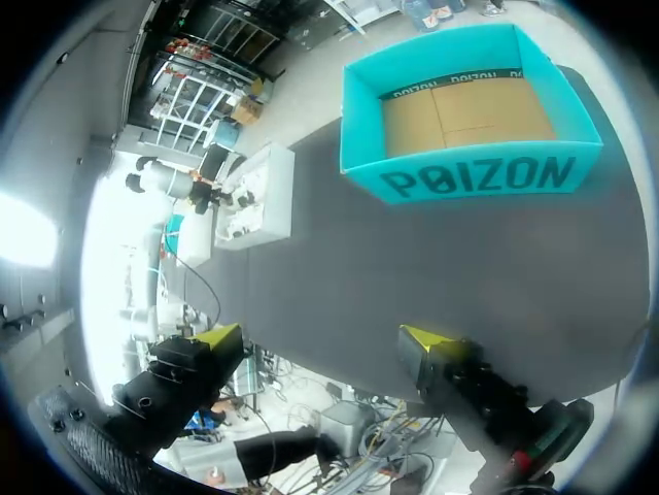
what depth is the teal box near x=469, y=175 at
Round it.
25 centimetres
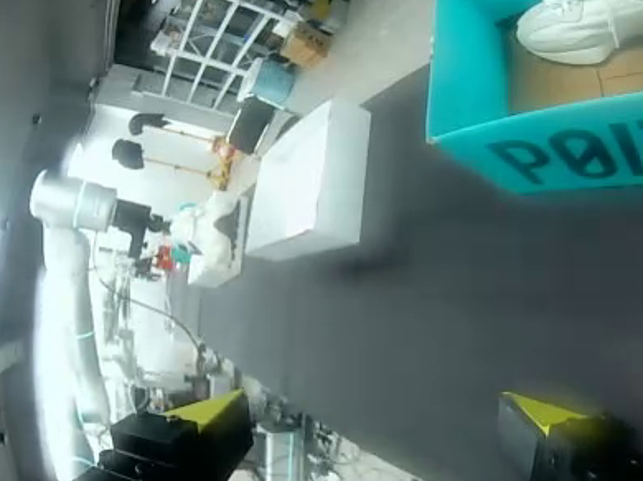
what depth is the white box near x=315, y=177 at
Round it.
64 centimetres
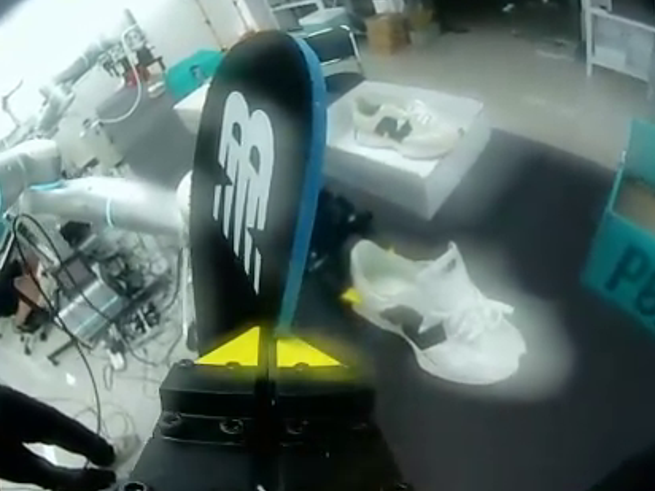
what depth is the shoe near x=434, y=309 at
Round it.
40 centimetres
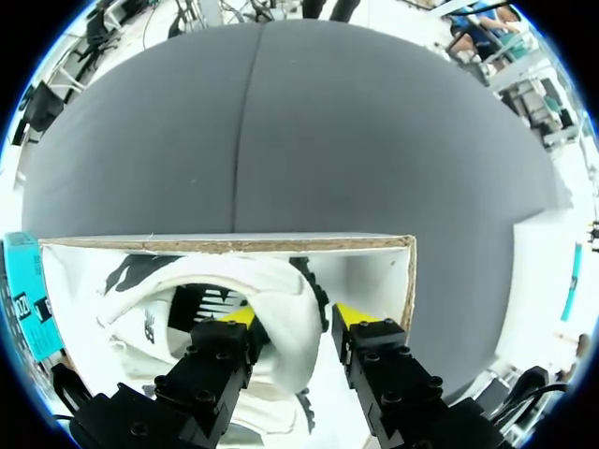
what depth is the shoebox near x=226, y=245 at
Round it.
8 centimetres
